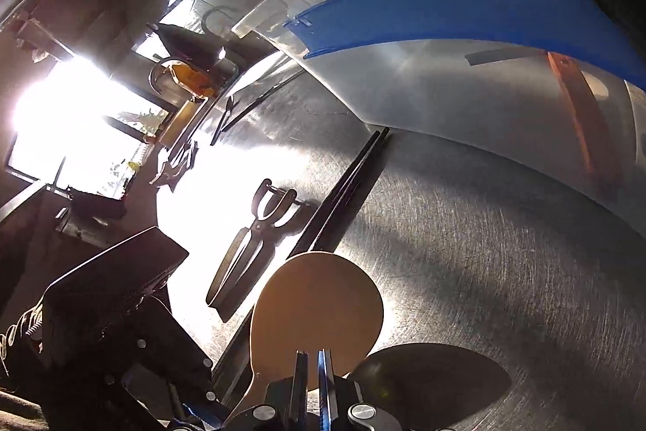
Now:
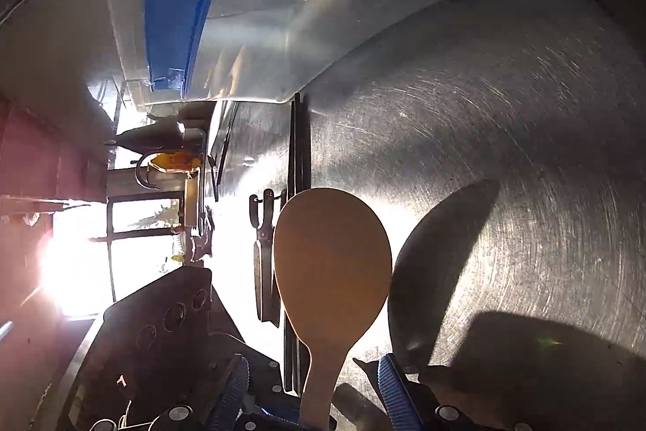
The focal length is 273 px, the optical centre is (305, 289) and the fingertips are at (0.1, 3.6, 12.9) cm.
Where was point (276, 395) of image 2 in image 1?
[205, 399]
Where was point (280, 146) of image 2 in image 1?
[330, 156]
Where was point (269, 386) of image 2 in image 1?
[201, 390]
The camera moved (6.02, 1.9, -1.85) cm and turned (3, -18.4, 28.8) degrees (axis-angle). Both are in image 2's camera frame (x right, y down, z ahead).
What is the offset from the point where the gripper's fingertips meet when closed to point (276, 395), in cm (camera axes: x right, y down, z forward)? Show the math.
In image 1: (205, 399)
Lens distortion: large, but it has little effect on this depth
Without the rotation = (205, 399) rotated by (-3, 18.4, -28.8) degrees = (359, 425)
Disparity in x = 359 − 276 = 83 px
Pixels from centre = 359 − 305 = 54 px
Depth = (focal length × move right − pixels from centre × move ahead) / disparity = (273 × 6.02 − 54 × (-1.85)) / 83 = (1643.46 − (-99.9)) / 83 = 1743.36 / 83 = 21.0 cm
Right of the camera ≈ -2.4 cm
Down from the camera ≈ 8.7 cm
From the fingertips = (right, down, depth) − fingertips = (-2.4, 8.7, 21.0) − (0.1, 3.6, 12.9) = (-2.5, 5.1, 8.1) cm
Would closing now pinch that exact spot? no
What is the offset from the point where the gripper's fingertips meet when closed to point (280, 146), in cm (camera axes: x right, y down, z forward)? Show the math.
In image 1: (330, 156)
Lens distortion: large, but it has little effect on this depth
Without the rotation = (330, 156) rotated by (-3, 18.4, -28.8) degrees = (351, 150)
Disparity in x = 351 − 280 = 71 px
Pixels from centre = 351 − 305 = 46 px
Depth = (focal length × move right − pixels from centre × move ahead) / disparity = (273 × 6.02 − 46 × (-1.85)) / 71 = (1643.46 − (-85.1)) / 71 = 1728.56 / 71 = 24.3 cm
Right of the camera ≈ -2.6 cm
Down from the camera ≈ -14.1 cm
From the fingertips = (right, down, depth) − fingertips = (-2.6, -14.1, 24.3) − (0.1, 3.6, 12.9) = (-2.7, -17.7, 11.4) cm
Would closing now pinch that exact spot? no
